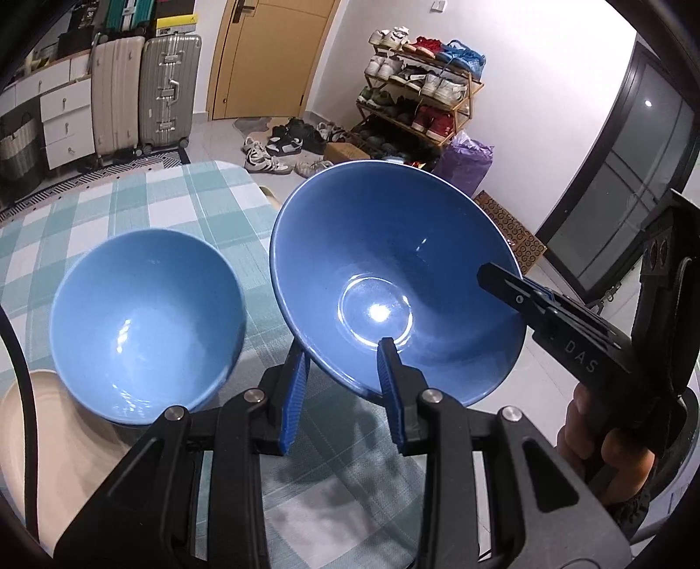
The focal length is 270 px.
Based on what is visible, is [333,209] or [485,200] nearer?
[333,209]

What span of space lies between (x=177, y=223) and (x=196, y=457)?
1.397 feet

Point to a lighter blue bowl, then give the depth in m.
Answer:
[144,320], 0.239 m

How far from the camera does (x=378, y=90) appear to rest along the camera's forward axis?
1.666 meters

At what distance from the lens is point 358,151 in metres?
1.772

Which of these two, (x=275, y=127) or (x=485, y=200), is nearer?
(x=485, y=200)

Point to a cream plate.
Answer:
(52, 447)

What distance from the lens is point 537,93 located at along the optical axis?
108.4 centimetres

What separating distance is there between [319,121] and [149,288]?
2838 mm

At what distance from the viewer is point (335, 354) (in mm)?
158

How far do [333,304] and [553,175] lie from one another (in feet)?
6.190

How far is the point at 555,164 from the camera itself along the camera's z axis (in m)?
1.221

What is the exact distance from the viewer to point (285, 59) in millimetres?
1978

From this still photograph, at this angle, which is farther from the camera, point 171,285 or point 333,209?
point 171,285

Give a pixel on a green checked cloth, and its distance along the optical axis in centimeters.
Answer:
(166,201), 41.1 centimeters

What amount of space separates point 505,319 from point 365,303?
0.111 m

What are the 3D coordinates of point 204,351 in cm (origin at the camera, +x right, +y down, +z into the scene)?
(-14.4, 7.9, 24.4)

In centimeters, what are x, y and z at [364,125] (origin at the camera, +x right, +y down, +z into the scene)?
(17.9, -121.3, 192.9)

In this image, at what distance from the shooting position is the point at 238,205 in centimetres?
48.0

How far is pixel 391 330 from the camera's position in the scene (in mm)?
205
